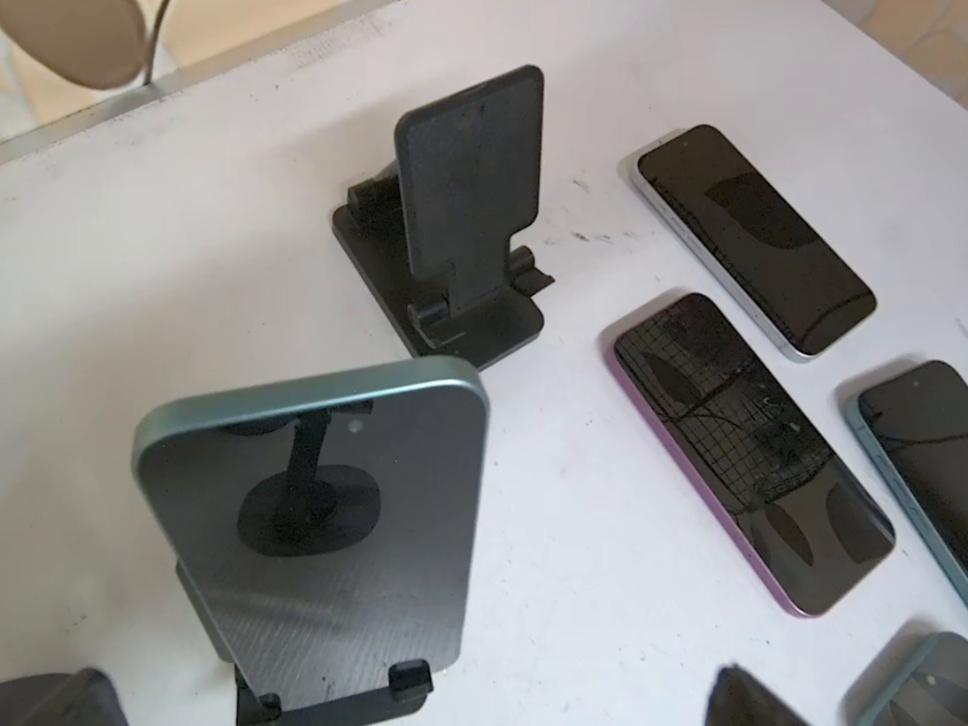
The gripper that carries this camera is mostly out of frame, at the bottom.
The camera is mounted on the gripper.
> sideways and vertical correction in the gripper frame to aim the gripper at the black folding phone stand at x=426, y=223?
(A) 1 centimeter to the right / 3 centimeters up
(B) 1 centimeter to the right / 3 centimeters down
(A) 1 centimeter to the right / 3 centimeters up
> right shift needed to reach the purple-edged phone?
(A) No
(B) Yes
(B) Yes
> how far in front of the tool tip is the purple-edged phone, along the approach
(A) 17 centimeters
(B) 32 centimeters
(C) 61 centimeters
(A) 17 centimeters
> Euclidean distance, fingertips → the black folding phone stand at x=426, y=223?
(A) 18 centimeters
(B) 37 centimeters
(A) 18 centimeters
